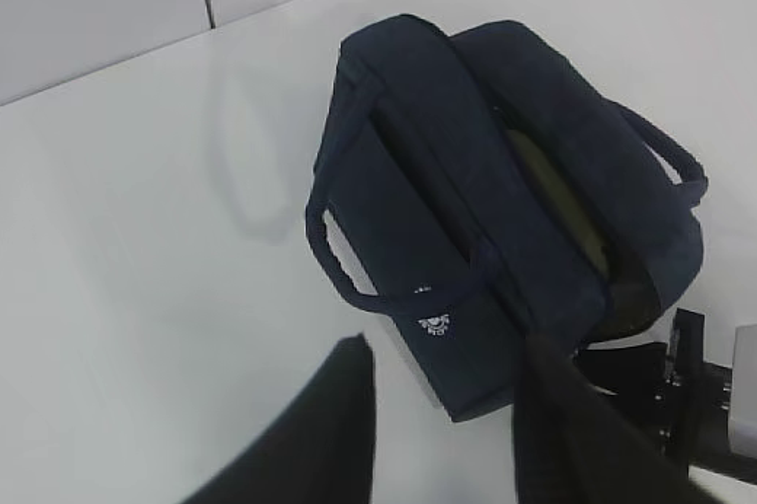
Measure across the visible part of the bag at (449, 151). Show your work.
Real span ≈ 23.6 cm
Opposite edges: (347, 38), (615, 335)
Span in the image = √((615 − 347)² + (335 − 38)²) = 400 px
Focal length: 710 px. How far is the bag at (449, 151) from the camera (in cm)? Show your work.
Depth = focal length × real span ÷ span in the image = 710 × 23.6 ÷ 400 = 41.9 cm
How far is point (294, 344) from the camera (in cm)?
52.3
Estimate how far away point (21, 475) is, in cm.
46.7
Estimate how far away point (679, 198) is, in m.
0.414
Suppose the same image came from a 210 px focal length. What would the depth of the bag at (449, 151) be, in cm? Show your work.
Depth = focal length × real span ÷ span in the image = 210 × 23.6 ÷ 400 = 12.4 cm
